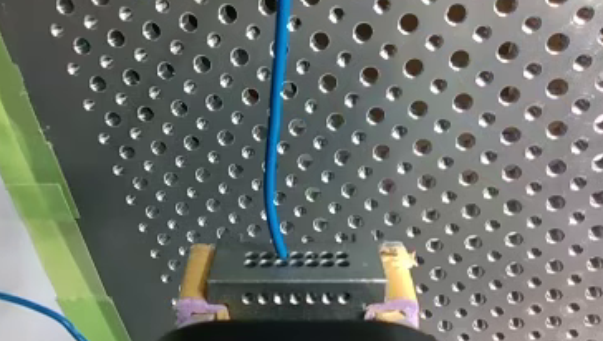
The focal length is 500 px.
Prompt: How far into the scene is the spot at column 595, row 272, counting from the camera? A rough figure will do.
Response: 27 cm

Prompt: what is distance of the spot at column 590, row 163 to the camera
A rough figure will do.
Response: 24 cm

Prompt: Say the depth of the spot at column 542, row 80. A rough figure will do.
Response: 23 cm

